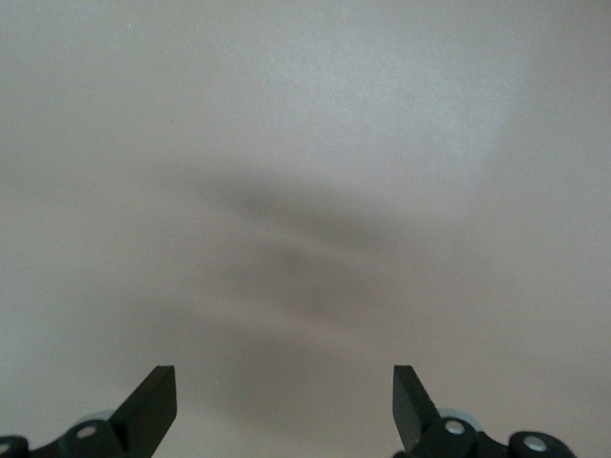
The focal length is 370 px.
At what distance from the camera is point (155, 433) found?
131mm

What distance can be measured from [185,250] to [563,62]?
42.7 centimetres

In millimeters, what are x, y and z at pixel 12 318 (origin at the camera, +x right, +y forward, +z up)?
(-365, 452, -105)

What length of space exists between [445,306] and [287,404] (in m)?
0.223

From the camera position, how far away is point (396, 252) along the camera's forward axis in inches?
15.77

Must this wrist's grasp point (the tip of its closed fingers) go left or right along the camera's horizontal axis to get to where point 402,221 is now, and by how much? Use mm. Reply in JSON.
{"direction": "right", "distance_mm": 110}

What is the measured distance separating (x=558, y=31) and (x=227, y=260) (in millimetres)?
398

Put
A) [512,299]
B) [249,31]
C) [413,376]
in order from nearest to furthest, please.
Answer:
[413,376]
[249,31]
[512,299]

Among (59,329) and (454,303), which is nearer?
(454,303)

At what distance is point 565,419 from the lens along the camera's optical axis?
0.431 m

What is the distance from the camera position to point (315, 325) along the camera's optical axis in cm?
42.6

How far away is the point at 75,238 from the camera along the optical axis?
0.423 m

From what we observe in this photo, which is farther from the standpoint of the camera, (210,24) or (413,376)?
(210,24)

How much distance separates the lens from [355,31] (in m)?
0.354

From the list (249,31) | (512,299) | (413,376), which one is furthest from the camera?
(512,299)

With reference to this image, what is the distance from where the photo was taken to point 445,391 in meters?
0.434

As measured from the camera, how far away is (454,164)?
1.233 feet

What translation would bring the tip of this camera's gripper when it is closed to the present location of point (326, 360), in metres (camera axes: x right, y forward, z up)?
(0.032, 0.271, -0.087)

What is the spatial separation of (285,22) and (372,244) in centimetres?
24.0

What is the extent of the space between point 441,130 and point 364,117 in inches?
3.09

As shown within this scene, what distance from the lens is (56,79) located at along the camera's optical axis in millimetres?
383

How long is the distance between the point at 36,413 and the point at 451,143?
1.995 feet

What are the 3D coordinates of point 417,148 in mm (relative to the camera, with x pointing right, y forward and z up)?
(111, 375, 86)

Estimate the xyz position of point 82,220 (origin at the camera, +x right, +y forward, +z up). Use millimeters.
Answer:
(-257, 417, 14)

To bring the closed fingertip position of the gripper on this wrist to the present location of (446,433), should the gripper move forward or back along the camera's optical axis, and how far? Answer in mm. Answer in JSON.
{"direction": "back", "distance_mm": 63}

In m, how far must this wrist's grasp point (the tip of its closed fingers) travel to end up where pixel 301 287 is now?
0.253
